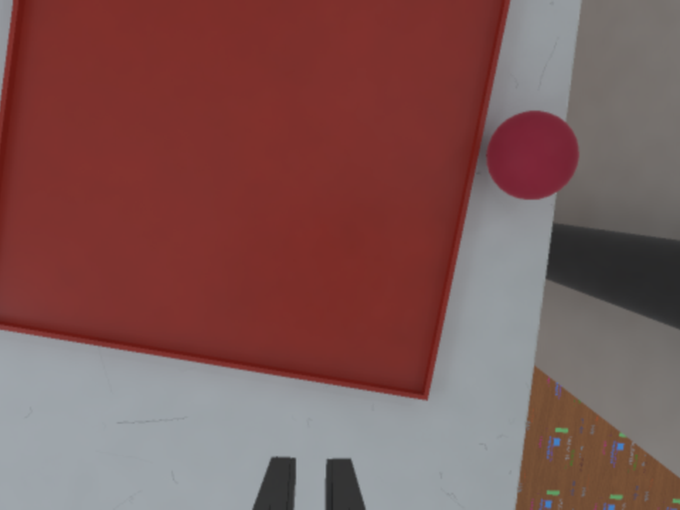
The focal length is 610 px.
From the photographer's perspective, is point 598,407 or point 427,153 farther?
point 598,407

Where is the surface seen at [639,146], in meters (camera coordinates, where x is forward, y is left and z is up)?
(0.872, -0.428, 0.155)

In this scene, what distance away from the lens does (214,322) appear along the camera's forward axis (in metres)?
0.39

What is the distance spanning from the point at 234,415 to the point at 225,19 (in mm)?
254

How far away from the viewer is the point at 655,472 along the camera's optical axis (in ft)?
4.64

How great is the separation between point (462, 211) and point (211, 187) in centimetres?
16.0

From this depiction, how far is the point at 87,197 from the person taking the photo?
37.9 cm

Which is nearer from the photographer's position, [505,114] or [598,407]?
[505,114]

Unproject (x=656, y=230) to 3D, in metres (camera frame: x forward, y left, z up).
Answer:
(0.813, -0.422, 0.033)

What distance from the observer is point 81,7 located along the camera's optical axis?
36.7cm

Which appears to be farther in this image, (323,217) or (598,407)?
(598,407)

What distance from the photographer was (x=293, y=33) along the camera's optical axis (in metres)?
0.38

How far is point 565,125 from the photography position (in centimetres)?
35.1

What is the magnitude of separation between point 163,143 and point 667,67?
72.9 cm

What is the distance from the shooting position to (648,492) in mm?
1420

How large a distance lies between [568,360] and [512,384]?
0.69 metres

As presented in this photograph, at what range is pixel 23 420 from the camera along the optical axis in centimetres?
39.6
